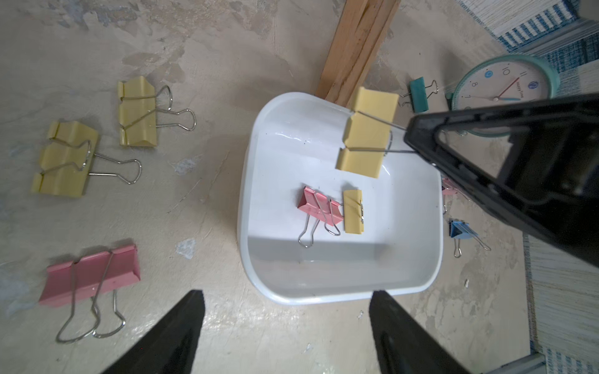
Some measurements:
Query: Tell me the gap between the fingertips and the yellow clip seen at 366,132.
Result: 102mm
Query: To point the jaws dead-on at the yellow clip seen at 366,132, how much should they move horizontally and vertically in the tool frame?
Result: right: 49mm / up: 53mm
